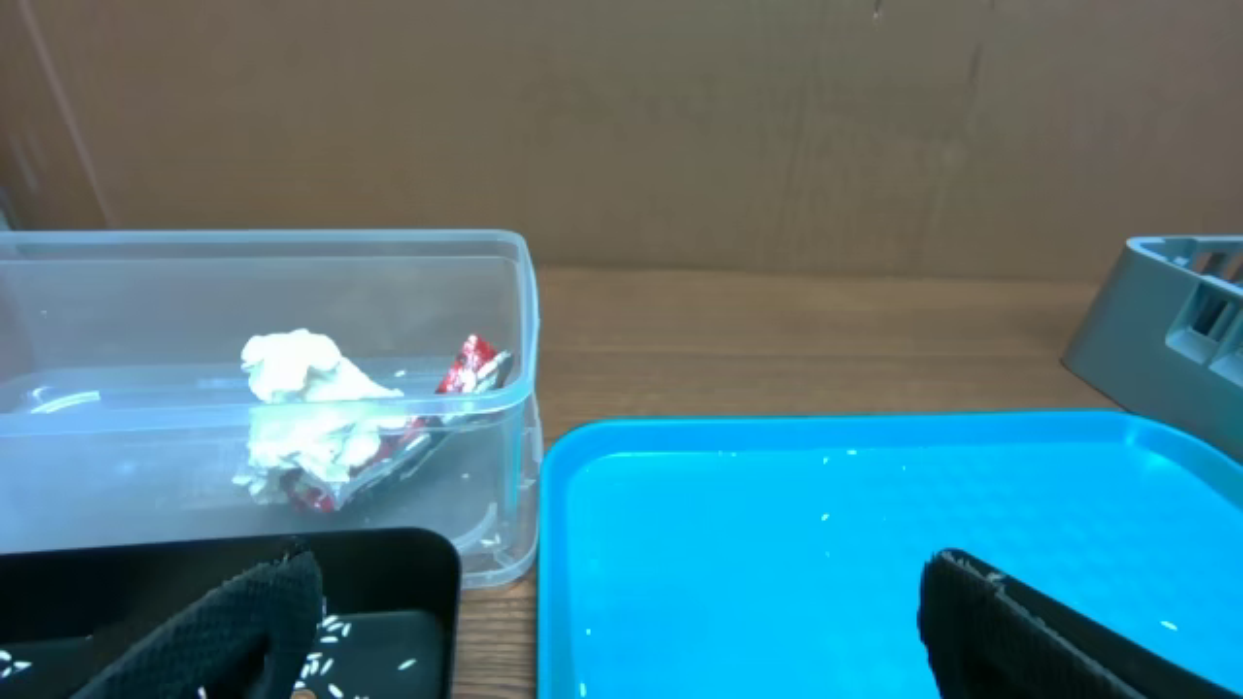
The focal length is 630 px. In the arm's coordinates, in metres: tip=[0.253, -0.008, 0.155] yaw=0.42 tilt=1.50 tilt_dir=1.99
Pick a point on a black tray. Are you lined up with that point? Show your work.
Black tray: at (70, 591)
Where the gripper would land, going straight down: below the image
Offset right in the image ~ -0.209 m
Offset up in the image ~ 0.099 m
Image right, in the arm's axes = (cos(yaw), sin(yaw)) = (cos(0.42), sin(0.42)) = (0.913, 0.408)
Image up, in the arm's axes = (-sin(yaw), cos(yaw)) = (-0.408, 0.913)
Move = offset right * image right + offset up * image up = -0.209 * (0.913, 0.408) + 0.099 * (-0.408, 0.913) = (-0.231, 0.005) m
Target = tip + move = (0.253, -0.008) + (-0.231, 0.005) = (0.022, -0.003) m
Length of the move = sqrt((-0.231)**2 + 0.005**2) = 0.231 m
Lined up (within 0.02 m)? 0.231 >= 0.02, so no
